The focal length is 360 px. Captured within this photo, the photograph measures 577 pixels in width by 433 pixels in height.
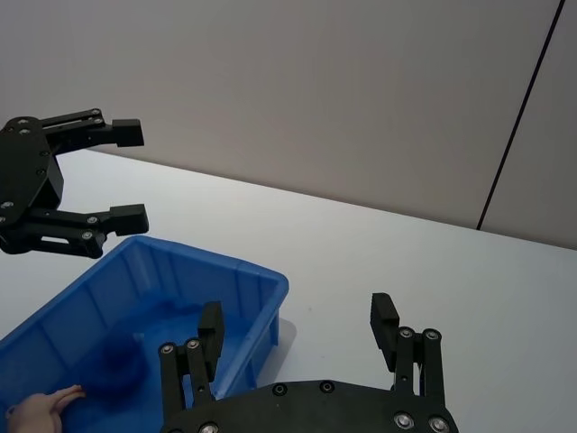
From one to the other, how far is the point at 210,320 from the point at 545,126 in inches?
18.58

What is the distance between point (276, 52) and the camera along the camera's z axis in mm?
496

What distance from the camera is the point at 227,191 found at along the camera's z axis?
1.882 ft

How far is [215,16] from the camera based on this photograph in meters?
0.50

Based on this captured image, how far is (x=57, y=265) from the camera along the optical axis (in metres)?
0.43

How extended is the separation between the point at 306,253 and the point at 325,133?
7.55 inches

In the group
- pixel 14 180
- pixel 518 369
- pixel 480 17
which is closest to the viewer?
pixel 14 180

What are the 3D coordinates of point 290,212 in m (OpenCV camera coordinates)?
(0.001, -0.007, 0.528)

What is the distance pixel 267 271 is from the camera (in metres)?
0.32

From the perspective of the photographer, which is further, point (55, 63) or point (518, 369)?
point (55, 63)

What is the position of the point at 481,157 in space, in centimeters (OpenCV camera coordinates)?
(25.8, -8.0, 47.4)

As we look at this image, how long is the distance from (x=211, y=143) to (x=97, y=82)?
0.23m

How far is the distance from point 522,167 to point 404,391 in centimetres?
44.9

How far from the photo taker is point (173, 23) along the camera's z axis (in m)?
0.52

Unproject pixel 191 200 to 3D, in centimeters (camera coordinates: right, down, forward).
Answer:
(-15.3, -2.5, 54.9)

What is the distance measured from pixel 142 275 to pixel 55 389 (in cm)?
12.0

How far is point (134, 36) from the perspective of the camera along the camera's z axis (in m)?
0.55

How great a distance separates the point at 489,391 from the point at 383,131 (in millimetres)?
339

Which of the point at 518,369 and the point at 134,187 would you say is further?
the point at 134,187

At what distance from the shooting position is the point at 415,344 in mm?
143

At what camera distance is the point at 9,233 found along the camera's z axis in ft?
0.67

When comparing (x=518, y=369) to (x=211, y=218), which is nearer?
(x=518, y=369)

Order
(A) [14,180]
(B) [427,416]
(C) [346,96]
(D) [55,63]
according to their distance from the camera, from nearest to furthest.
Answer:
1. (B) [427,416]
2. (A) [14,180]
3. (C) [346,96]
4. (D) [55,63]
